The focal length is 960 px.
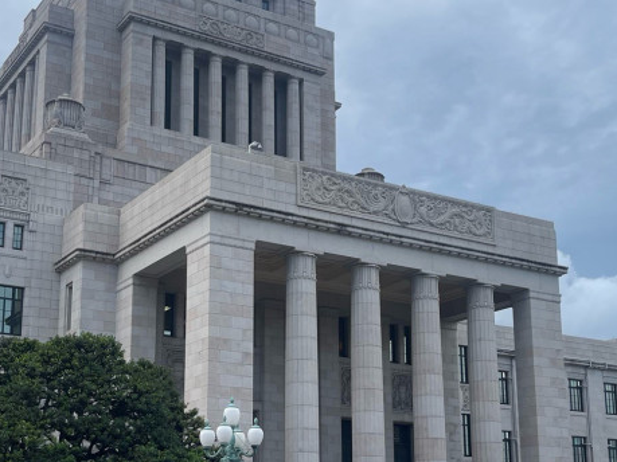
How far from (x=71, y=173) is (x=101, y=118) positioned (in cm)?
965

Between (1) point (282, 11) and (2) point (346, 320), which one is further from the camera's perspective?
(1) point (282, 11)

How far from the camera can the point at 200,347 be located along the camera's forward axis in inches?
1254

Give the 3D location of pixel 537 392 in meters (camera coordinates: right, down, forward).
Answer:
(9.03, 6.40, 37.75)

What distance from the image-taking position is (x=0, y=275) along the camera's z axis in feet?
124

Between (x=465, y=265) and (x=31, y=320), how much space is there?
1713 cm

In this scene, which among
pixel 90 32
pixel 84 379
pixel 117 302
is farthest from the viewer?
pixel 90 32

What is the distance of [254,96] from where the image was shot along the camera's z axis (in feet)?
177

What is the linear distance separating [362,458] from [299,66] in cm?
2713

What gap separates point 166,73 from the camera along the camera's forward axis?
2029 inches

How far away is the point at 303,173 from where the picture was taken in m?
35.0

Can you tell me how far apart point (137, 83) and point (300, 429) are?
23979mm

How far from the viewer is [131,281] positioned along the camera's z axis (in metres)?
36.7

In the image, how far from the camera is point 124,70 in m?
50.5

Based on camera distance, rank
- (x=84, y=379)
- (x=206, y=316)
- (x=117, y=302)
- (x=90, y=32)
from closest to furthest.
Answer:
(x=84, y=379), (x=206, y=316), (x=117, y=302), (x=90, y=32)

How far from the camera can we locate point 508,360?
5538 centimetres

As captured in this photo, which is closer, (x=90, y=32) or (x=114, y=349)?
(x=114, y=349)

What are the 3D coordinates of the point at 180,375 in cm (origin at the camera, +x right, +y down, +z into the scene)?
(-486, 549, 3631)

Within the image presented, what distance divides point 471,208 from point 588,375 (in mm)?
23876

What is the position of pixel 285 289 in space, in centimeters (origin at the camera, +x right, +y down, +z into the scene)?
(-90, 229, 3765)

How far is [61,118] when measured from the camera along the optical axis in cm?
4445

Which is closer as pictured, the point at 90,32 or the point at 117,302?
the point at 117,302

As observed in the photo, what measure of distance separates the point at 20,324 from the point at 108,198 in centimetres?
755
